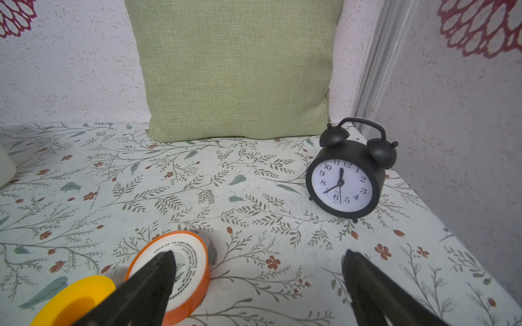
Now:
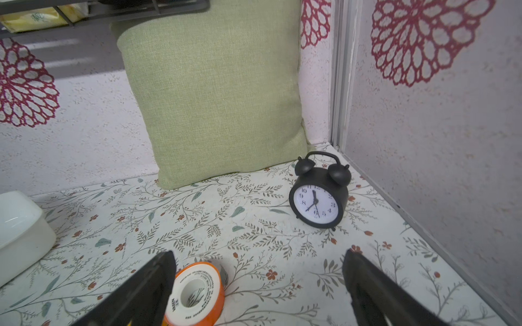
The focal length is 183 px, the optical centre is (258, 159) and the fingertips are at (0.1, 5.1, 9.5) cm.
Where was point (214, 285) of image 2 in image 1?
[198, 264]
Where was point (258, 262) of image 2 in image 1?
[257, 244]
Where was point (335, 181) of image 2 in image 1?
[376, 160]
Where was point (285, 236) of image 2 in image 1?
[293, 218]
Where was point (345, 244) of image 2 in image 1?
[369, 242]
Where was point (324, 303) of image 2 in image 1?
[340, 313]
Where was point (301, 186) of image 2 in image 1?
[325, 160]
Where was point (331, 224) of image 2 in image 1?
[354, 213]
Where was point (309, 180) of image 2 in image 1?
[339, 154]
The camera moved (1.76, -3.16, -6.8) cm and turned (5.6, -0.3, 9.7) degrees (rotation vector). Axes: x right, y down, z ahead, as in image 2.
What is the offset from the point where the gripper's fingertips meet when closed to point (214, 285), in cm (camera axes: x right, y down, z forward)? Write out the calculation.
Same point in image 1: (198, 264)
Lens distortion: small, but non-square pixels can throw off triangulation
Estimated depth ≈ 23.5 cm
Right of the camera ≈ -5.6 cm
Down from the camera ≈ 15.2 cm
From the fingertips = (right, down, depth) − fingertips = (-5.6, 15.2, 23.5) − (0.1, 5.1, 9.5) = (-5.7, 10.1, 14.0) cm
If I closed now, would that point be between the fingertips? no
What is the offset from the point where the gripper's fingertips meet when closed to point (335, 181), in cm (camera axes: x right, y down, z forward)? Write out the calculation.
Same point in image 1: (376, 160)
Lens distortion: small
With the camera's turn undone = (376, 160) rotated by (-5.6, 0.3, -9.7) degrees = (377, 158)
Shift in x = 377 − 335 = 42 px
Pixels from centre = 377 − 258 = 119 px
Depth = (focal length × move right − pixels from centre × move ahead) / shift = (183 × 1.76 − 119 × (-6.8)) / 42 = (322.08 − (-809.2)) / 42 = 1131.28 / 42 = 26.9 cm
Right of the camera ≈ 11.4 cm
Down from the camera ≈ 3.0 cm
From the fingertips = (right, down, depth) − fingertips = (11.4, 3.0, 26.9) − (0.1, 5.1, 9.5) = (11.3, -2.1, 17.4) cm
If I closed now, would that point be between the fingertips? no
